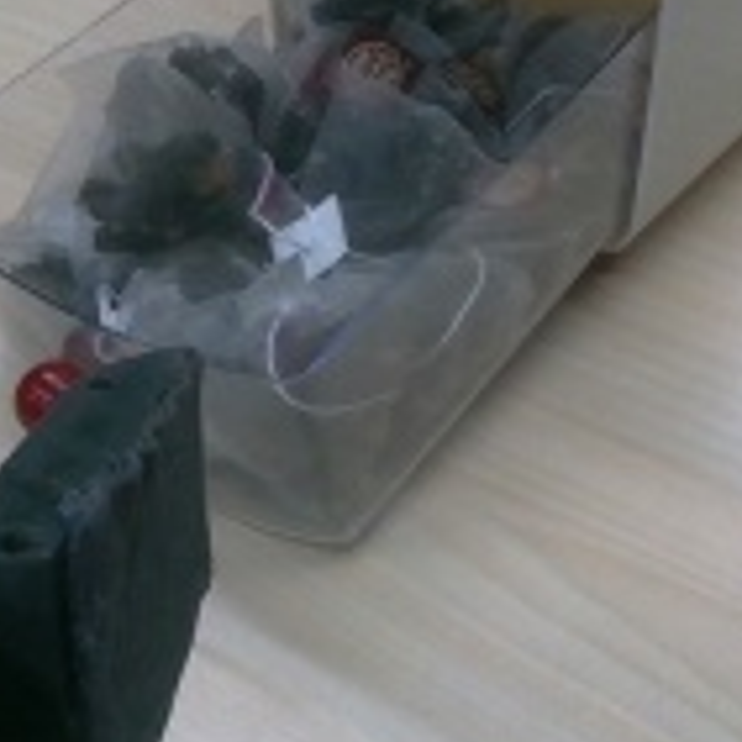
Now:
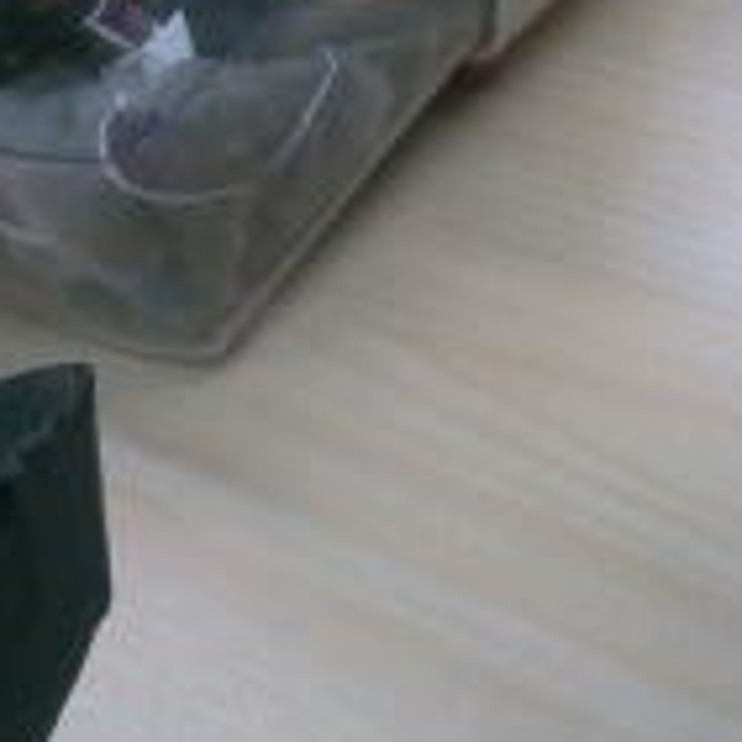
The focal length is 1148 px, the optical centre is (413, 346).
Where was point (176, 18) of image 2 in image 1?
[329, 202]
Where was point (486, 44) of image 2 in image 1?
[620, 236]
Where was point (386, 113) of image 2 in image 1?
[525, 309]
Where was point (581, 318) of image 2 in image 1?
[701, 531]
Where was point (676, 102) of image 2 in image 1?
out of view
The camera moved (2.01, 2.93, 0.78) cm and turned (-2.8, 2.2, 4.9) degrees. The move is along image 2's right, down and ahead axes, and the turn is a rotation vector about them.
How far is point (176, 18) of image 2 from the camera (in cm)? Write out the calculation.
Same point in image 1: (329, 202)
Lens distortion: small
With the camera's turn undone = (329, 202) rotated by (2.8, -2.2, -4.9) degrees = (269, 154)
Parallax in y = 154 - 18 = 136 px
Pixels from centre = 154 - 346 = -192 px
Depth = (focal length * move down - pixels from centre * move ahead) / parallax = (1148 * 2.93 - (-192) * 0.78) / 136 = (3363.64 - (-149.76)) / 136 = 3513.4 / 136 = 25.8 cm
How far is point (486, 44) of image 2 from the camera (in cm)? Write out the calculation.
Same point in image 1: (620, 236)
Lens distortion: small
With the camera's turn undone = (620, 236) rotated by (2.8, -2.2, -4.9) degrees = (563, 165)
Parallax in y = 165 - 44 = 121 px
Pixels from centre = 165 - 346 = -181 px
Depth = (focal length * move down - pixels from centre * move ahead) / parallax = (1148 * 2.93 - (-181) * 0.78) / 121 = (3363.64 - (-141.18)) / 121 = 3504.82 / 121 = 29.0 cm
